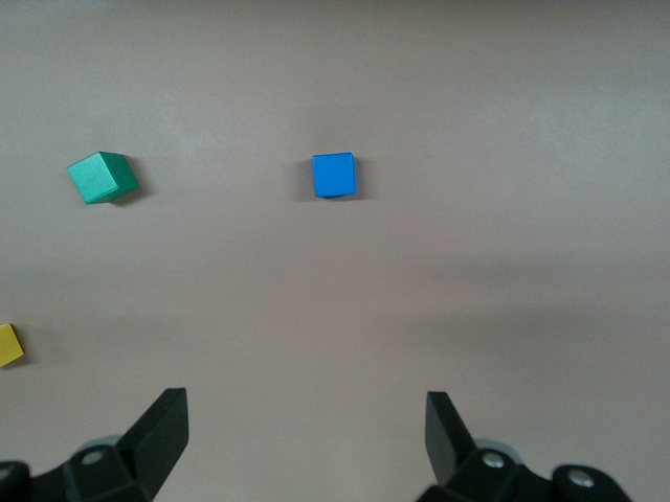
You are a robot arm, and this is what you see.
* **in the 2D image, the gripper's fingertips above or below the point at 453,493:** above
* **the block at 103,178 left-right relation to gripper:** left
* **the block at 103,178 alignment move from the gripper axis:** left by 26.7 cm / up by 11.1 cm
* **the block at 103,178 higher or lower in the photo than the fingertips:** higher
